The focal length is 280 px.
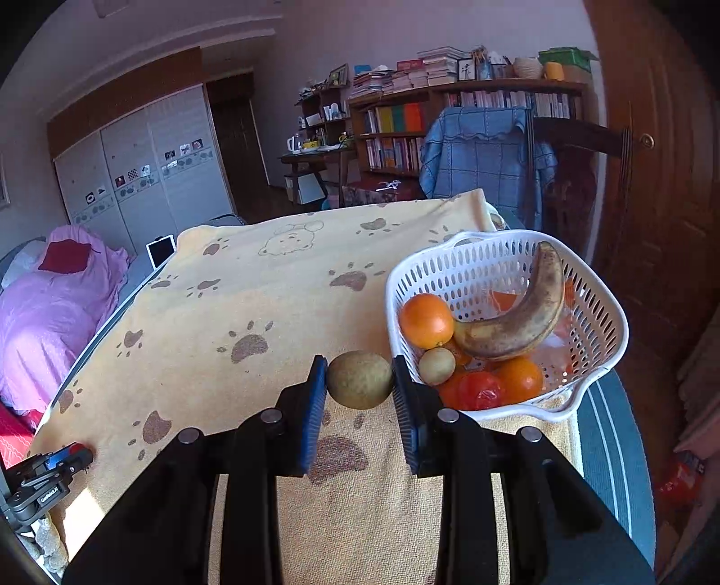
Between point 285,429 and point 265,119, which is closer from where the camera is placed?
point 285,429

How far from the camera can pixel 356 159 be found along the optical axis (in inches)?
78.80

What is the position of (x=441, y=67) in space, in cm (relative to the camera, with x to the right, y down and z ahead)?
(41.8, -112.5, 97.6)

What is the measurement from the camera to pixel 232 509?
0.142 feet

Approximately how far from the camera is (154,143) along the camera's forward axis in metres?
2.425

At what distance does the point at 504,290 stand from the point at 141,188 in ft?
13.173

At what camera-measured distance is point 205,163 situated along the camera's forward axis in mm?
2942

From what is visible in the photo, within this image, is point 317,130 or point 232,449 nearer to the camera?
point 232,449

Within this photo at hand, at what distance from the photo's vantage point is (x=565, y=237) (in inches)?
31.87

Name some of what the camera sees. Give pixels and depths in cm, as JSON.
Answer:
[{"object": "brown kiwi", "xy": [359, 379], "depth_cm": 10.8}, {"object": "banana", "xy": [518, 322], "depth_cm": 16.0}]

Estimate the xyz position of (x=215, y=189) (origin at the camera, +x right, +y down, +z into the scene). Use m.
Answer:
(-1.881, -1.410, 3.160)

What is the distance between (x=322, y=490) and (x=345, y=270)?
10.48 inches

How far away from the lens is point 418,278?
0.251 meters

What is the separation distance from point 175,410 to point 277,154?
483.4 cm

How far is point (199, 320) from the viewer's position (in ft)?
1.094

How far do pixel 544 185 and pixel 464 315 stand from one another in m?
0.913

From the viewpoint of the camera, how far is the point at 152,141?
2404mm

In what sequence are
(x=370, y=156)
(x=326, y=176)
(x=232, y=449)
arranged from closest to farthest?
(x=232, y=449) < (x=370, y=156) < (x=326, y=176)
